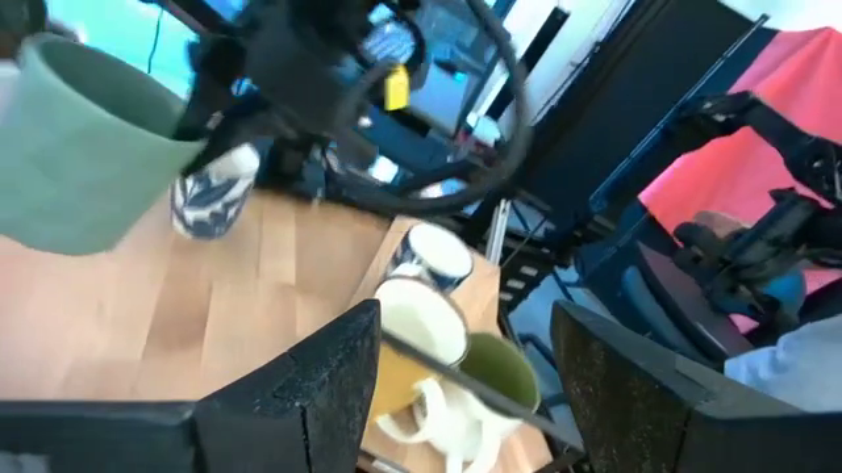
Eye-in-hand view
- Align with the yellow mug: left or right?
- Left
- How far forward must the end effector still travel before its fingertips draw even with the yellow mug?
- Approx. 23.0 cm
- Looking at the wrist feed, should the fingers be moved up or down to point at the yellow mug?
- Down
